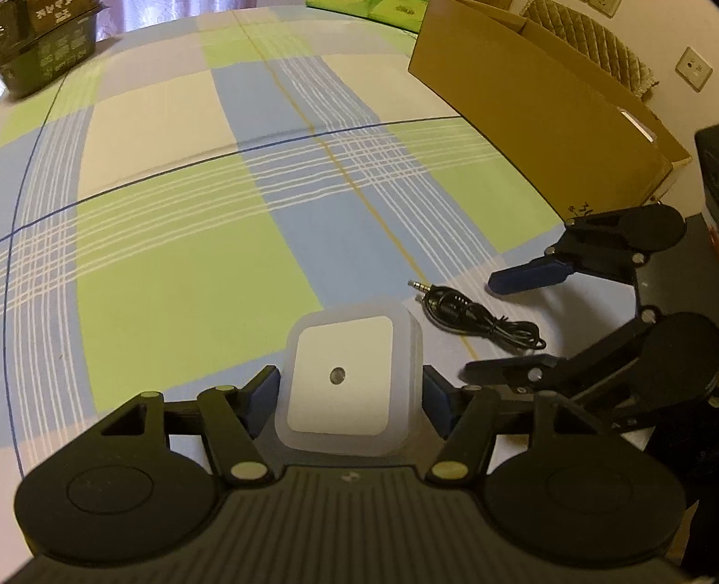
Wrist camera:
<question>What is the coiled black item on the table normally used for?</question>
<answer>Connecting audio devices</answer>
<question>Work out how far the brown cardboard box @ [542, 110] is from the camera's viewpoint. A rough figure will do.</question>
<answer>0.27 m</answer>
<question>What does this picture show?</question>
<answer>A black robot gripper holds a white, rounded-square object over a table with a checked cloth, while a second gripper reaches in from the right near a coiled black cable and a cardboard box stands at the back.</answer>
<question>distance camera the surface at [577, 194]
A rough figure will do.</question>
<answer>0.27 m</answer>
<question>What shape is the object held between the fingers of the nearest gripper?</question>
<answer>It is a square with rounded corners.</answer>
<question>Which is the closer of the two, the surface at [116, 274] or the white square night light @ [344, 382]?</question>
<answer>the white square night light @ [344, 382]</answer>
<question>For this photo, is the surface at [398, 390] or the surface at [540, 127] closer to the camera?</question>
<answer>the surface at [398, 390]</answer>
